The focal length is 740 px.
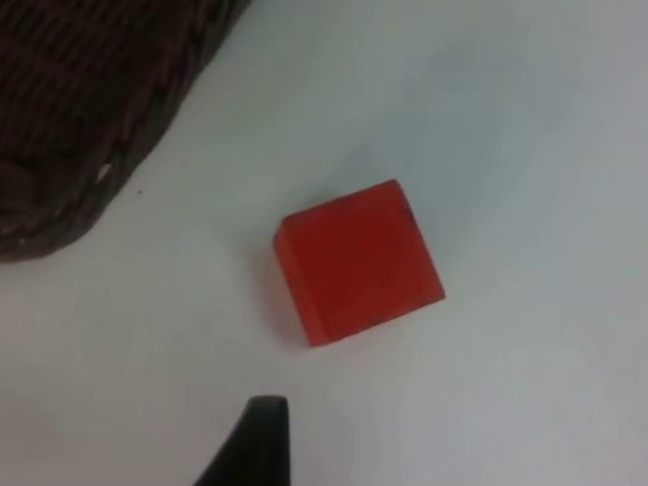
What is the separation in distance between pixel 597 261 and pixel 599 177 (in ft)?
0.128

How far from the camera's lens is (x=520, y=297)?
0.329 meters

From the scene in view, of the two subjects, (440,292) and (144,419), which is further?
(144,419)

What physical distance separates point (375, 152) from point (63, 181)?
5.38 inches

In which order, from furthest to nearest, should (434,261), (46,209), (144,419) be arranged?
(434,261), (144,419), (46,209)

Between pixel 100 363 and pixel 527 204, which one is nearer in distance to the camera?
pixel 100 363

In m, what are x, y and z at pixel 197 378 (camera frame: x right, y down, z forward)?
(-0.051, 0.055, 0.303)

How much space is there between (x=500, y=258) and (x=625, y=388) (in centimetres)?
7.7

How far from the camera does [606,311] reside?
0.334m

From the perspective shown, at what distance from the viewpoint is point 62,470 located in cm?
28.9

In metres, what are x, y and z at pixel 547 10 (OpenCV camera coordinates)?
(0.105, -0.110, 0.356)

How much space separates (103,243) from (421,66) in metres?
0.161

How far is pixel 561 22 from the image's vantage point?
1.167ft

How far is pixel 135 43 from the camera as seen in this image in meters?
0.309

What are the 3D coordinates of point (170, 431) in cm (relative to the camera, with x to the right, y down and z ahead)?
(-6.1, 7.5, 29.8)

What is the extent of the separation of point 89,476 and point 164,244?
0.313ft

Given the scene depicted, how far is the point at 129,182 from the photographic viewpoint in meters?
0.313

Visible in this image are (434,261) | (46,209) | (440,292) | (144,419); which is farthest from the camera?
(434,261)

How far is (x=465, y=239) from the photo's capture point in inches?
12.99

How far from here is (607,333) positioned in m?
0.332

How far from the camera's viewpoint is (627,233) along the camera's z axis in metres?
0.342

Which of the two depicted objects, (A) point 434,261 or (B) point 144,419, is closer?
(B) point 144,419

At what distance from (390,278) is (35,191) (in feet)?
0.436
